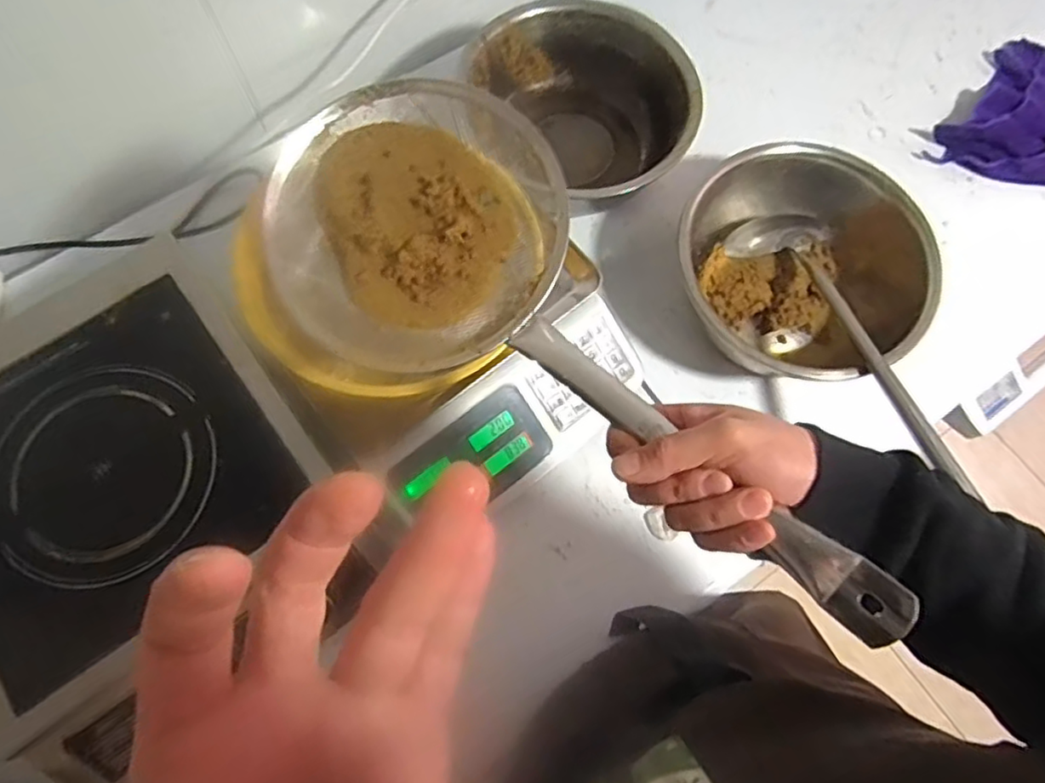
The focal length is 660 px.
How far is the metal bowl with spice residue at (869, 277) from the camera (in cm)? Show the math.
Endpoints: (680, 260), (942, 262)
Real size: about 32.2 cm
Size in the image = sqrt((942 - 680)^2 + (262 - 260)^2) = 262 px
Distance from the camera = focal length * real size / size in the image = 660 * 32.2 / 262 = 81.1 cm
